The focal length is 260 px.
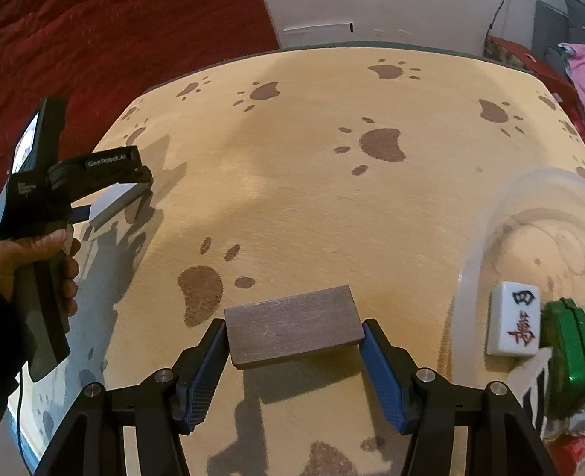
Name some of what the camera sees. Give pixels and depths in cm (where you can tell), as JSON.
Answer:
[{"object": "clear bowl", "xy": [551, 194]}, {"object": "counter", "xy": [295, 194], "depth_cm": 19.2}, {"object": "mahjong tile", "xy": [514, 324], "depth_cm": 9.4}, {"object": "dark brown block", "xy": [293, 326], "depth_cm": 10.9}]

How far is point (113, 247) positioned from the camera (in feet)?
0.737

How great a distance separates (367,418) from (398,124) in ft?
0.733

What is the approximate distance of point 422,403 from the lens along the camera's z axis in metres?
0.062

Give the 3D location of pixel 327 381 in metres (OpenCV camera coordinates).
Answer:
(0.019, 0.077, 0.126)

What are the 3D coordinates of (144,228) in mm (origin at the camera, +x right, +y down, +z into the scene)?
(-140, -11, 221)

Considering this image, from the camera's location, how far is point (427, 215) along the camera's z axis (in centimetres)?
15.8

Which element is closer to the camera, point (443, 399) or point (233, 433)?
point (443, 399)

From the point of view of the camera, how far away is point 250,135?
0.793ft

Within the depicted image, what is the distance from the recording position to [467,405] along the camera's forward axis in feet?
0.186

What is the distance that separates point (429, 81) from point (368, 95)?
0.082 m

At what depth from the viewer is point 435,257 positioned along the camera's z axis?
144mm

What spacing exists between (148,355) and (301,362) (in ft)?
0.379

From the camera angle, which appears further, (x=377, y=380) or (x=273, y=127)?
(x=273, y=127)

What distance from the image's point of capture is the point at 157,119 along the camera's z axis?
1.103 ft

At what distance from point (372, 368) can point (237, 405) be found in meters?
0.088

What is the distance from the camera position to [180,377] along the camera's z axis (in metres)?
0.073
